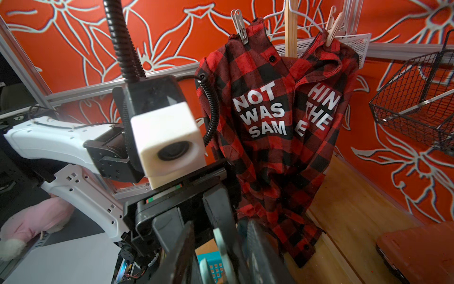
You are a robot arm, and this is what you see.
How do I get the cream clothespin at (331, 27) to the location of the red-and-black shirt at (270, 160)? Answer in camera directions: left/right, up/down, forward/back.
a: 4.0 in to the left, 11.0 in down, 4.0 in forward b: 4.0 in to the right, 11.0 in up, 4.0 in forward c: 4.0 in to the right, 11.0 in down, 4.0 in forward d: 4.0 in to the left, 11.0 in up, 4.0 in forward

a

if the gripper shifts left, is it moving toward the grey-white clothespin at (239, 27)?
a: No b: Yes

a

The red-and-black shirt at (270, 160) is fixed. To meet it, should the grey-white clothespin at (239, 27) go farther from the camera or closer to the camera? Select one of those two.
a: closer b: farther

b

